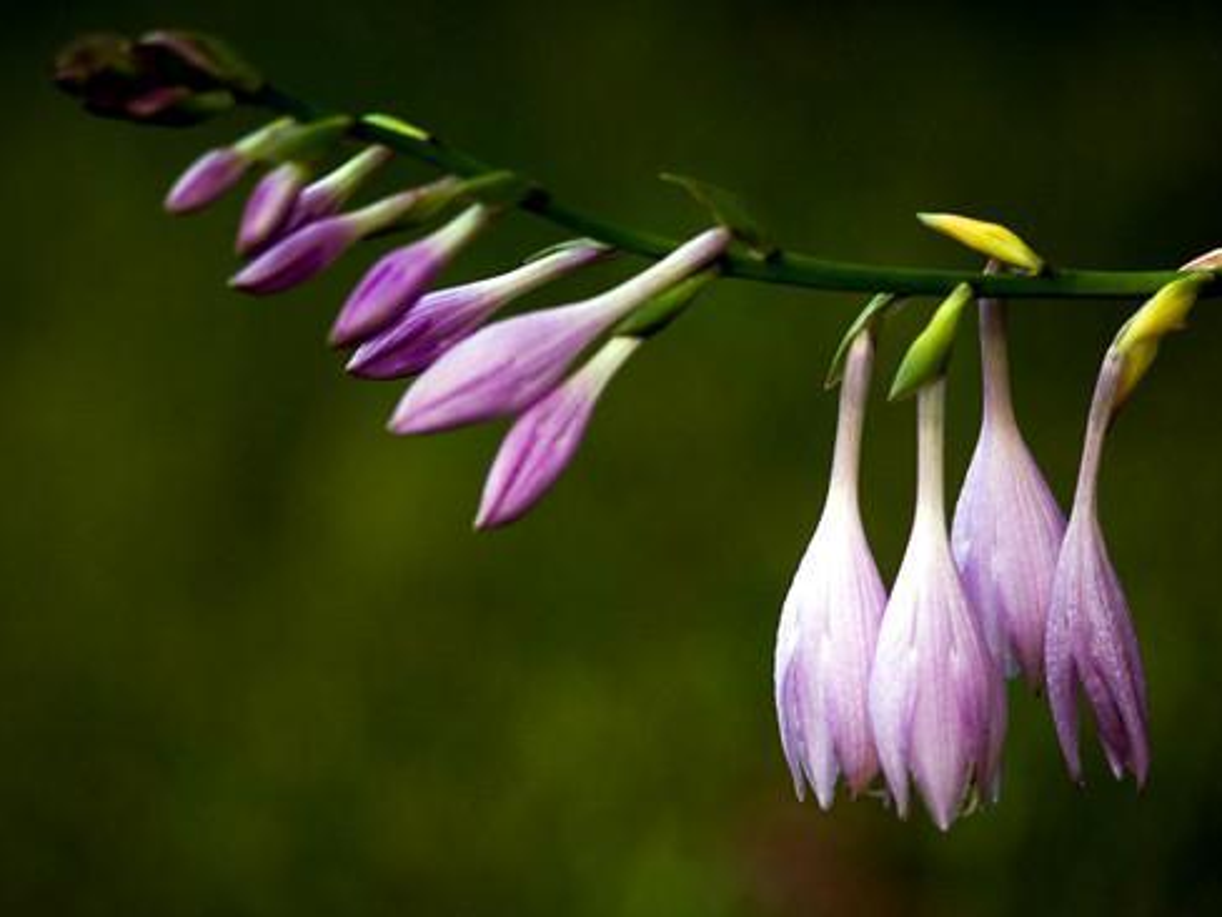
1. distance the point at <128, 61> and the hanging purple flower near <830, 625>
around 8.5 cm
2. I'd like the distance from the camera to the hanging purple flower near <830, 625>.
around 27.7 cm
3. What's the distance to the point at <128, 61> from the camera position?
around 24.2 cm
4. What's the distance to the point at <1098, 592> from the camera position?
around 27.0 cm
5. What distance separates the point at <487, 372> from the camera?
around 25.1 cm
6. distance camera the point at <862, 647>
around 27.5 cm
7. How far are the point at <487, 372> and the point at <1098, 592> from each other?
around 6.2 cm
